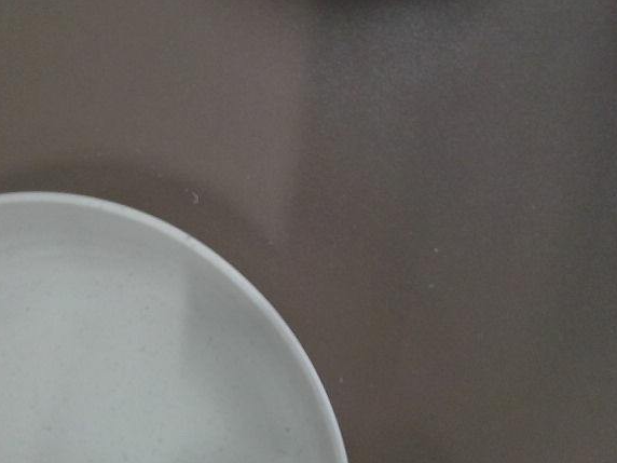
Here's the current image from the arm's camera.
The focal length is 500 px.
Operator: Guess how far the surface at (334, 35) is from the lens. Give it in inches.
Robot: ~6.8 in
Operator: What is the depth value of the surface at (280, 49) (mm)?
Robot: ~173 mm
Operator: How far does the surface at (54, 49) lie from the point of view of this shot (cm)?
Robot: ~18.1 cm
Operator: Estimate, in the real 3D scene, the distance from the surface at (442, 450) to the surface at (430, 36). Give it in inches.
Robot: ~5.5 in
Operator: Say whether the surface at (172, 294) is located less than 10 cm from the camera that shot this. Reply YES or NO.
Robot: NO
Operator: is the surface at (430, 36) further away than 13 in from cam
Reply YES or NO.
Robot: NO
